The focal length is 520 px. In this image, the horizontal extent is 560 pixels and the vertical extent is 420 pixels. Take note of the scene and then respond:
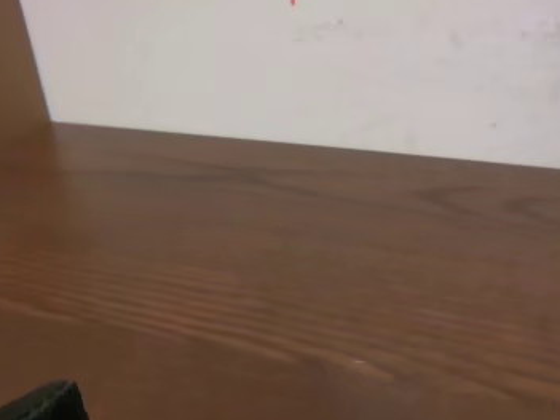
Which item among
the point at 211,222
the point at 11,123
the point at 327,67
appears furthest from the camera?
the point at 11,123

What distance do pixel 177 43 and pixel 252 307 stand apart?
0.383m

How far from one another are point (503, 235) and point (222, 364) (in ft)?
0.893

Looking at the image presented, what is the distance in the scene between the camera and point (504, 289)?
380 millimetres

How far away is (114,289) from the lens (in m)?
0.402

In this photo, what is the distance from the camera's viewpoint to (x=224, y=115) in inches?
25.98

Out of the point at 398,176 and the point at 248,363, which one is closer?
the point at 248,363

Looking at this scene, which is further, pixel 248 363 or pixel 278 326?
pixel 278 326

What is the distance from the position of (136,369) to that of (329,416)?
12.5 cm

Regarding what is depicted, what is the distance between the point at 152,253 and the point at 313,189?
0.178 metres

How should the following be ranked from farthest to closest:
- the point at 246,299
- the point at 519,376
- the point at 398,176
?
1. the point at 398,176
2. the point at 246,299
3. the point at 519,376

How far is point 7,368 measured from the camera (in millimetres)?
336

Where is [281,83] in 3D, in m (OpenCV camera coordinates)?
(0.003, -0.148, 0.618)

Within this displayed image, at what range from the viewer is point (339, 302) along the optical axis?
1.235ft

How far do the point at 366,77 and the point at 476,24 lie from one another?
0.418ft

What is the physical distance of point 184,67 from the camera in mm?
645

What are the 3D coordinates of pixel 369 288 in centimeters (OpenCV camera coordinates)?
(6.9, 6.0, 39.0)

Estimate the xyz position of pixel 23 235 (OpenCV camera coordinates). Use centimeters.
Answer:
(-22.6, 2.3, 47.5)

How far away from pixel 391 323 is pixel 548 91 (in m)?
0.341

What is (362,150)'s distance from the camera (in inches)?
24.35

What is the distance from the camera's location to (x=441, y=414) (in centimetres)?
28.6

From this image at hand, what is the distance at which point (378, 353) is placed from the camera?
32.9 cm

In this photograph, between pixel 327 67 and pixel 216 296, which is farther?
pixel 327 67
